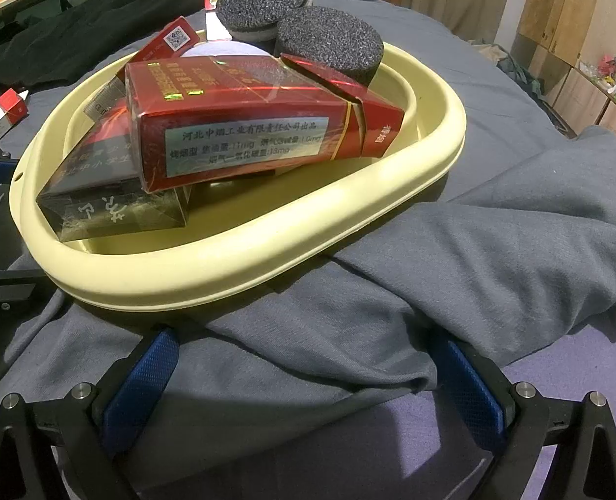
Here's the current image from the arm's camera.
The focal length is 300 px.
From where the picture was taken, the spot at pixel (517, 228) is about eleven centimetres away.
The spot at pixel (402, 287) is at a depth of ten centimetres.
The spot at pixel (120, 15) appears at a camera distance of thirty-five centimetres.
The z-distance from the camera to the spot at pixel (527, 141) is nineteen centimetres.
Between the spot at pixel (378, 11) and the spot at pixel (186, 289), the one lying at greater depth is the spot at pixel (378, 11).
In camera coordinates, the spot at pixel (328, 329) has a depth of ten centimetres.
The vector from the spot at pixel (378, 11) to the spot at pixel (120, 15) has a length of forty-six centimetres.
